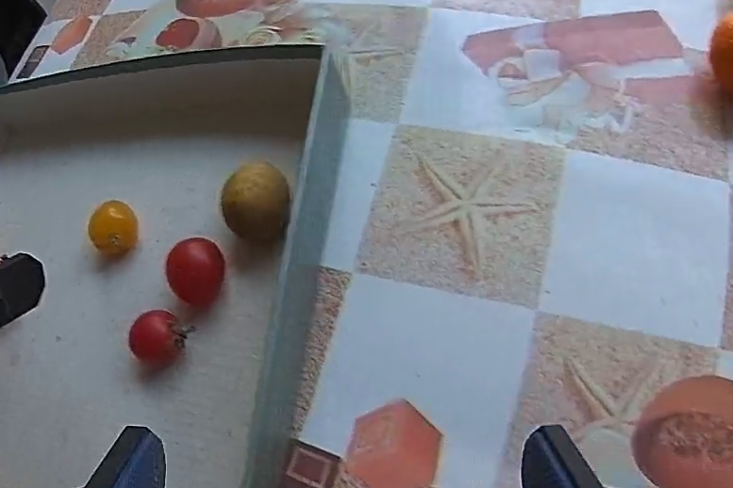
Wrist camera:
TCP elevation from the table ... 5.8 cm
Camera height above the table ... 18.8 cm
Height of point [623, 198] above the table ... 0.0 cm
